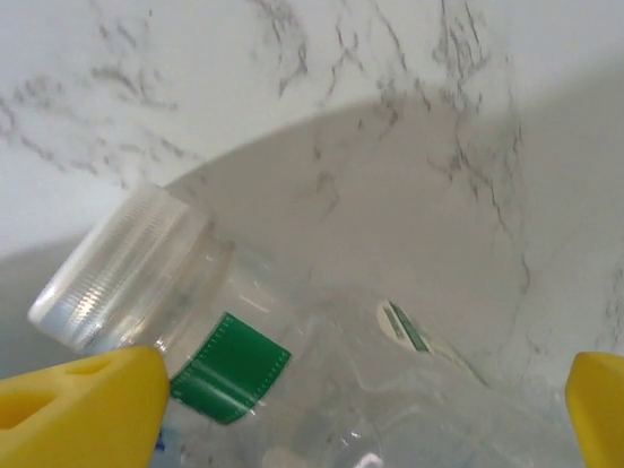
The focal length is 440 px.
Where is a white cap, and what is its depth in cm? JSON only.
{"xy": [127, 262], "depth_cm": 10.7}
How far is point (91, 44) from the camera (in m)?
0.103
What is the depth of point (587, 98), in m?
0.167
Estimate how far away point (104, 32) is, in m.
0.103
